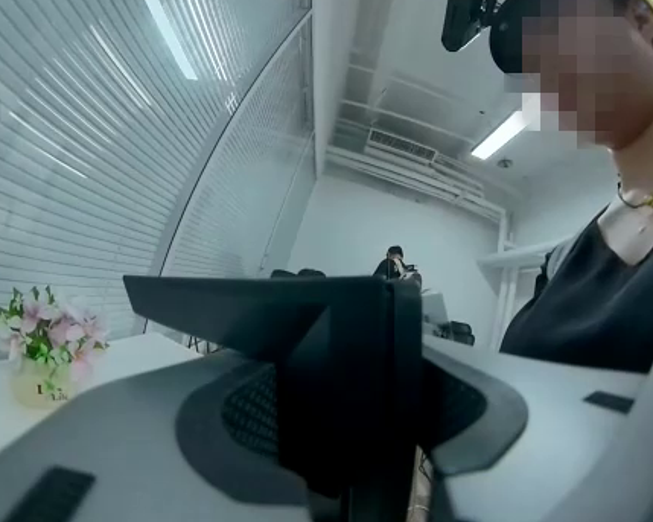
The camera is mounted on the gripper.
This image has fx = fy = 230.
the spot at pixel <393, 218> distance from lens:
308.2 cm
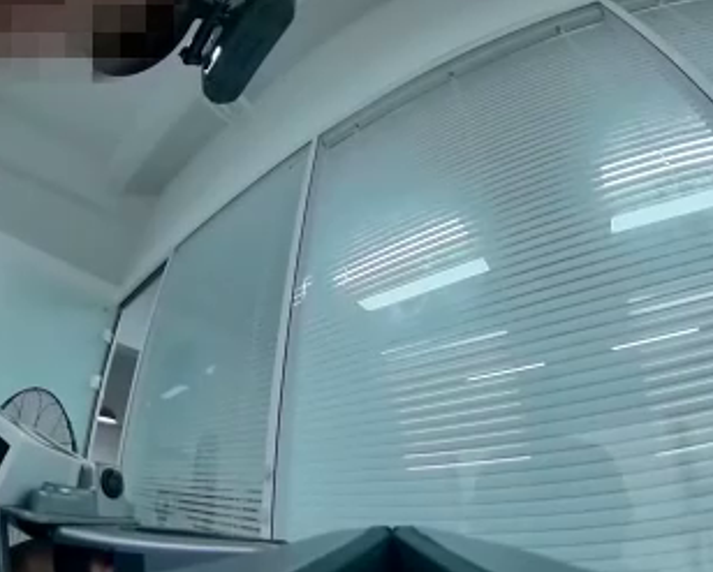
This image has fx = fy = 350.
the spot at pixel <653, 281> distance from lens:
44.3 cm
